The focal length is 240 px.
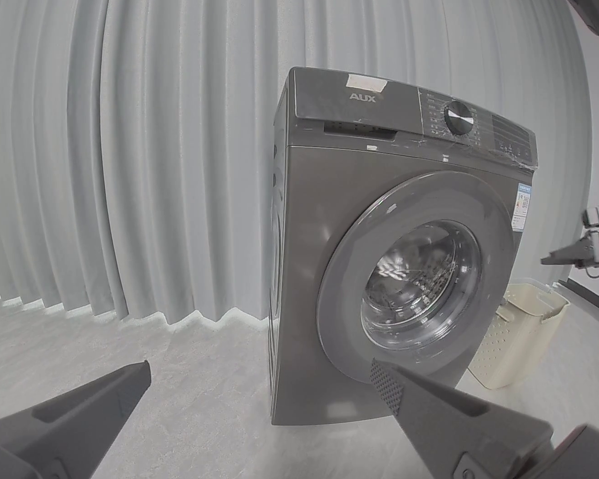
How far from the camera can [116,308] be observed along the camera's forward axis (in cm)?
81.4

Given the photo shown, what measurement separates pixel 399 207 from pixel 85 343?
119.8cm

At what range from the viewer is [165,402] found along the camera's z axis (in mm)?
563

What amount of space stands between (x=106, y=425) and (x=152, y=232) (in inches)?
35.81

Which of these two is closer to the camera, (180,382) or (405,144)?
(405,144)

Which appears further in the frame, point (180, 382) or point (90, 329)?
point (90, 329)

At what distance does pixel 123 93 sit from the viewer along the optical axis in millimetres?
636

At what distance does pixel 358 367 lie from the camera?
0.492 metres

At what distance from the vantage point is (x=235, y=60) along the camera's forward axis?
70.0cm

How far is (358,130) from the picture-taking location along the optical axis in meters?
0.347

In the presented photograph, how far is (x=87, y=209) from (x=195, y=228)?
47.9cm

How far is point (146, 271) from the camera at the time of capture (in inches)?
34.77

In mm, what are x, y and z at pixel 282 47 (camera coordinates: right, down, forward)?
(-34, -693, 712)

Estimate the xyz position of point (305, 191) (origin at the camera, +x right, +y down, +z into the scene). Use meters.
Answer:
(0.011, -0.075, 0.367)

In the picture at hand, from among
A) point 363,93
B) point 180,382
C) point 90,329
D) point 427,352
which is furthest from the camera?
point 90,329

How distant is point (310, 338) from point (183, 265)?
69.1cm

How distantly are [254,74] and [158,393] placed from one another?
3.702 ft

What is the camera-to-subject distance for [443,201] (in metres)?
0.418

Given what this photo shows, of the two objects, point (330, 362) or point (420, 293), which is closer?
point (330, 362)

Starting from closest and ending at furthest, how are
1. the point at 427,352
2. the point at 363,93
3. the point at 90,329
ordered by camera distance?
1. the point at 363,93
2. the point at 427,352
3. the point at 90,329

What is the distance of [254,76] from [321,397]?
39.30 inches

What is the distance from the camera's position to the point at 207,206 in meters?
0.818

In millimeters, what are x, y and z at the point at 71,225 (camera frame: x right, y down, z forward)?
(-965, -67, 715)
